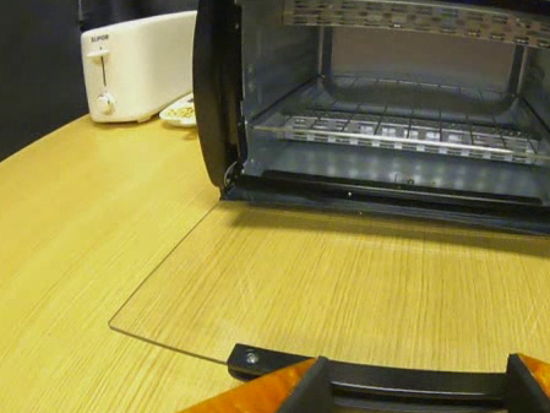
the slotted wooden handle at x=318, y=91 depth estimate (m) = not in view
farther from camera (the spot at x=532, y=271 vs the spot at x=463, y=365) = spot at x=532, y=271
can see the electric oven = true
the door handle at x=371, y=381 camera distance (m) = 0.145
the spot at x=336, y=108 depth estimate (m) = 0.369
